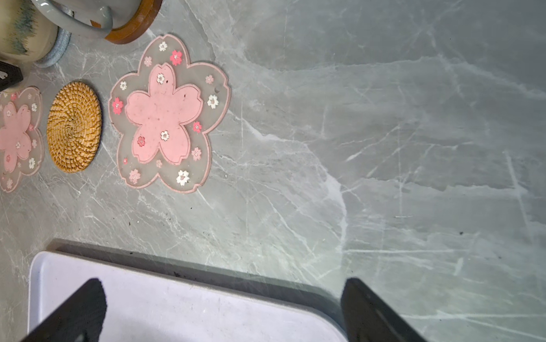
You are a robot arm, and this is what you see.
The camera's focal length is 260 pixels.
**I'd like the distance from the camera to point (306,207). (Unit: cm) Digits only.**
22

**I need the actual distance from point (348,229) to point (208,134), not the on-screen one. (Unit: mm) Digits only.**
138

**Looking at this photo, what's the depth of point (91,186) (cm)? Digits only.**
29

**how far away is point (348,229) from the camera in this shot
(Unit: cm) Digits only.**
21

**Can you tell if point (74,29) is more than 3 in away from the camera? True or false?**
True.

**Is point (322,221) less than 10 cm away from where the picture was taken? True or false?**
False.

